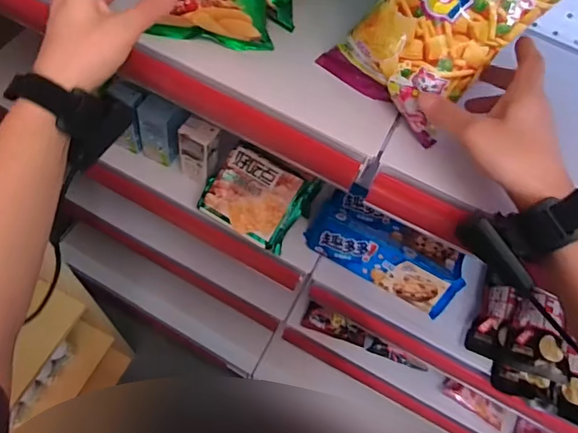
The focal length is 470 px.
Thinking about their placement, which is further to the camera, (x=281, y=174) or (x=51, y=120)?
(x=281, y=174)

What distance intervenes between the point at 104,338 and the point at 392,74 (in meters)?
0.963

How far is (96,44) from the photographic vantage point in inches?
13.32

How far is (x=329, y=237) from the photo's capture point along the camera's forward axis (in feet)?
2.307

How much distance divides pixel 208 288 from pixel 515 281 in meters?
0.785

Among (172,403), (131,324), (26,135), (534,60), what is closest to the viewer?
(26,135)

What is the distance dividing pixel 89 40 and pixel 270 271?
474 millimetres

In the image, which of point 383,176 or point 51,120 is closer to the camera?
point 51,120

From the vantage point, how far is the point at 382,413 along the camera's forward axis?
47.92 inches

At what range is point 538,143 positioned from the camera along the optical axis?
36.8cm

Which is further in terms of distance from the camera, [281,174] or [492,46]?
[281,174]

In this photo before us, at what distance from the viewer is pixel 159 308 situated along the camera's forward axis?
138.8 centimetres

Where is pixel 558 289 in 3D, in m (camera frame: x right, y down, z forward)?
(0.203, 0.055, 0.371)

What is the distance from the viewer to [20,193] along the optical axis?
1.107 ft

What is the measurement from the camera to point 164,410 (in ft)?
4.112

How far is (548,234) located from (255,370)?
1.072 meters

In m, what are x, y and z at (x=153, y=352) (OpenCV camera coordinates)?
(-0.407, 0.405, 1.395)

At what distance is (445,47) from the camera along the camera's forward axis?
0.403m

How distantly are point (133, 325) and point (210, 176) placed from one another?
850 millimetres

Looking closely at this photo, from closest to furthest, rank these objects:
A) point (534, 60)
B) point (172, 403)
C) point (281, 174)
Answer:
point (534, 60), point (281, 174), point (172, 403)

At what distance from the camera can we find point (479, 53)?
0.404 m

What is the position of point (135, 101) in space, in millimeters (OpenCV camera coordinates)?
(-230, -172, 684)

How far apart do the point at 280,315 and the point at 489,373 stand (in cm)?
46.4
